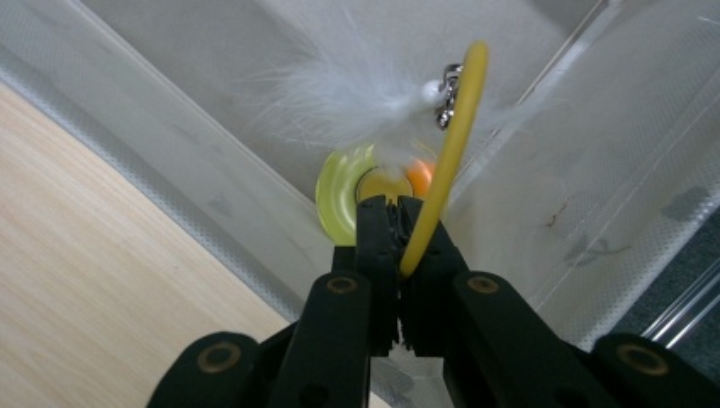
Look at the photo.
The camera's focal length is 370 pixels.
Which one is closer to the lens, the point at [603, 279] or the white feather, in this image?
The point at [603, 279].

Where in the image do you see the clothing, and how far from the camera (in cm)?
Not in the image.

